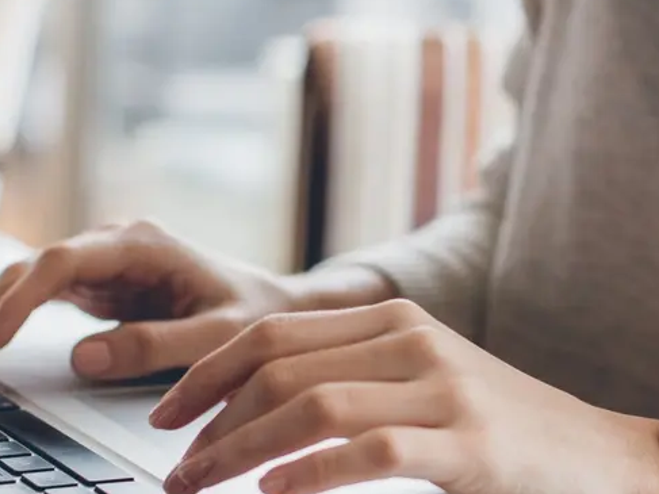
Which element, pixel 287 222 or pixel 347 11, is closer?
pixel 287 222

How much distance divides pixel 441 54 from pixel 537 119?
19.6 inches

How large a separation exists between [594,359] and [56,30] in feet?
9.08

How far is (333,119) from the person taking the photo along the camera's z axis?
61.0 inches

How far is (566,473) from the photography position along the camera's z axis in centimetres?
60

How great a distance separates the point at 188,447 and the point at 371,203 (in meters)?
0.96

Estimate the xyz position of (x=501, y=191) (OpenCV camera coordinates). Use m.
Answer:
(0.11, -0.04, 1.18)

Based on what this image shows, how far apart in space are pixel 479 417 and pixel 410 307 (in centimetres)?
7

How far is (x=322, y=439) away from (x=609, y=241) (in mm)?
470

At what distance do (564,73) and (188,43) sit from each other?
105 inches

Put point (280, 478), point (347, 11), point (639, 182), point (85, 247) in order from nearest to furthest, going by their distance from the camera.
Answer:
point (280, 478) < point (85, 247) < point (639, 182) < point (347, 11)

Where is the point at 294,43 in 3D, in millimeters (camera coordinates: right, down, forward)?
(-62, -361, 3163)

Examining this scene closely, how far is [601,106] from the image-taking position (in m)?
1.04

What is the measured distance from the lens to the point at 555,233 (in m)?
1.06

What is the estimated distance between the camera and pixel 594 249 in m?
1.03

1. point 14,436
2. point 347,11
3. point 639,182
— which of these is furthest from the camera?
point 347,11

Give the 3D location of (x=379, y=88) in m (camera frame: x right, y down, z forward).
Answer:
(0.04, -0.14, 1.56)

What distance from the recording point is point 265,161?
3648mm

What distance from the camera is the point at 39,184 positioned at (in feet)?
12.2

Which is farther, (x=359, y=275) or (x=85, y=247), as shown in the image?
(x=359, y=275)

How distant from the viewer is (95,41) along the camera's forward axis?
142 inches

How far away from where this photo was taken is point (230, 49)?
369 cm

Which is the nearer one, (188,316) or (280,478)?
(280,478)
